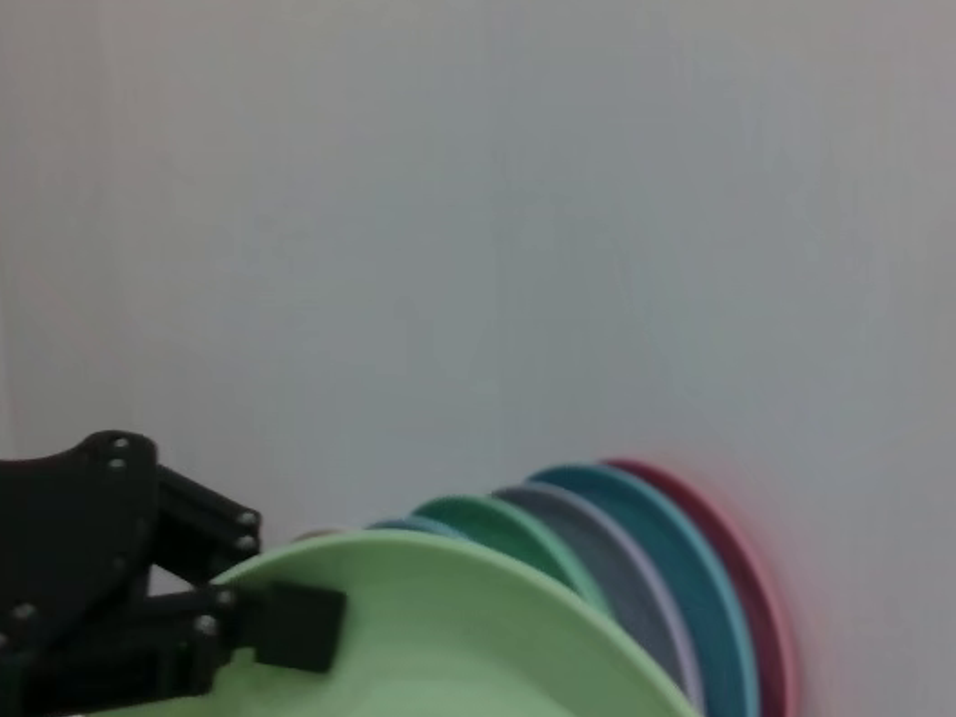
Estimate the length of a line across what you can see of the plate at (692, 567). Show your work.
Actual size ≈ 13.1 cm
Opposite edges: (586, 465), (759, 705)
Size in pixels = √((759 - 586)² + (705 - 465)²) = 296 px
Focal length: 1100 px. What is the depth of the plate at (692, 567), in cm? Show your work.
Distance from the camera = focal length · actual size / size in pixels = 1100 · 13.1 / 296 = 48.7 cm
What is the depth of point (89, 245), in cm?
88.4
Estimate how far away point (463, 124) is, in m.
0.59
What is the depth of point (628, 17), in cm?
51.0
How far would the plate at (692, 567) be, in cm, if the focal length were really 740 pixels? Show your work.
Distance from the camera = focal length · actual size / size in pixels = 740 · 13.1 / 296 = 32.8 cm
